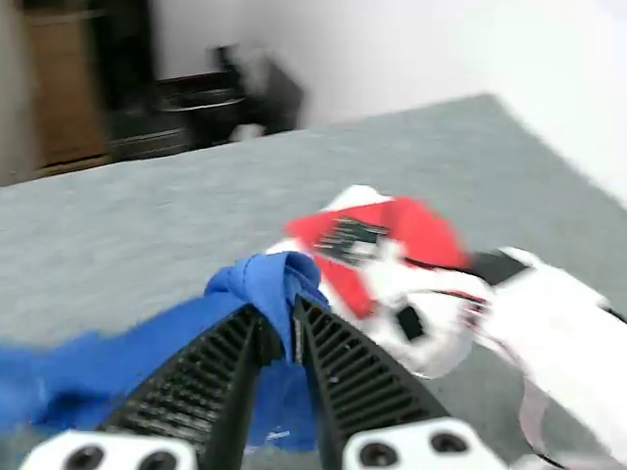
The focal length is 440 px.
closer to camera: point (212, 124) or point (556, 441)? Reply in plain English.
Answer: In the depth comparison of point (212, 124) and point (556, 441), the closer one is point (556, 441).
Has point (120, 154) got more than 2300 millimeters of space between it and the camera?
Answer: no
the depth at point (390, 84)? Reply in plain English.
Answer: The range from the camera to point (390, 84) is 1031 millimeters.
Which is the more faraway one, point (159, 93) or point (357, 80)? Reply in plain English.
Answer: Checking point (159, 93) against point (357, 80), the farther from the camera turns out to be point (159, 93).
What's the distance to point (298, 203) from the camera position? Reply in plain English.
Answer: The camera sees point (298, 203) at a depth of 618 millimeters.
